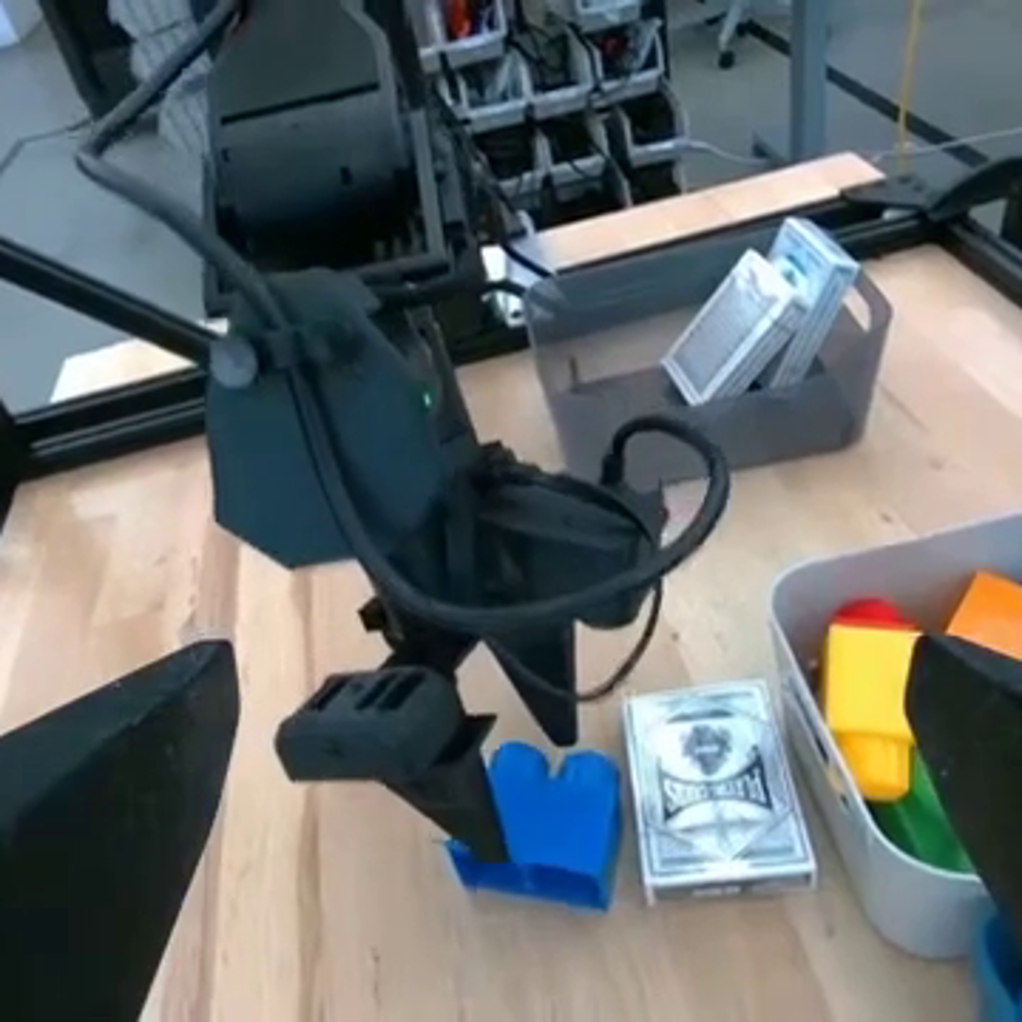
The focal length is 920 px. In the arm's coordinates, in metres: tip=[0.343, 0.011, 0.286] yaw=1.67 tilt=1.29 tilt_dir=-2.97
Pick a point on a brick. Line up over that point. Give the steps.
Brick: pixel (535, 810)
Spot straight below the gripper: below the image
Gap right in the image ≈ -0.047 m
Gap up in the image ≈ 0.150 m
Image right, in the arm's axes = (cos(yaw), sin(yaw)) = (cos(1.67), sin(1.67)) = (-0.099, 0.995)
Image up, in the arm's axes = (-sin(yaw), cos(yaw)) = (-0.995, -0.099)
Move = gap right × image right + gap up × image up = -0.047 × (-0.099, 0.995) + 0.150 × (-0.995, -0.099) = (-0.145, -0.062) m
Goal = tip + move = (0.343, 0.011) + (-0.145, -0.062) = (0.198, -0.051) m
Length of the move = √((-0.145)² + (-0.062)²) = 0.158 m
Lined up before the move (within 0.02 m)? 0.158 ≥ 0.02, so no
